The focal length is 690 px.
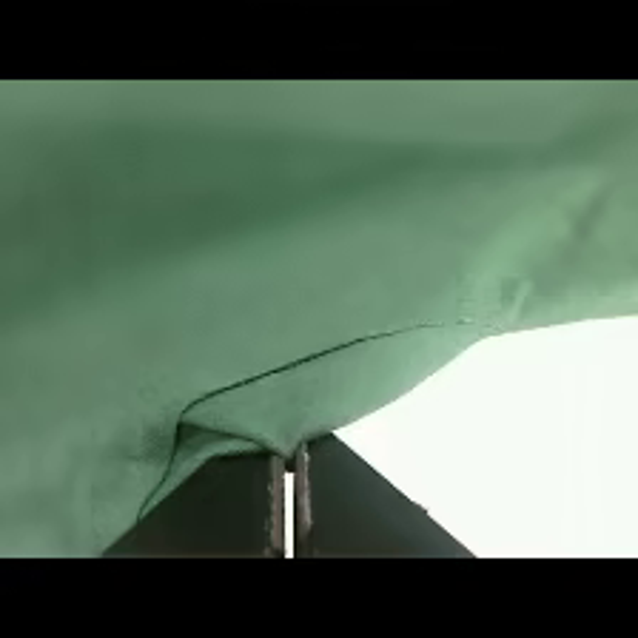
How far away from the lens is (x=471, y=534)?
0.419 metres

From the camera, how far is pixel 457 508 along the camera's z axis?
1.336 feet
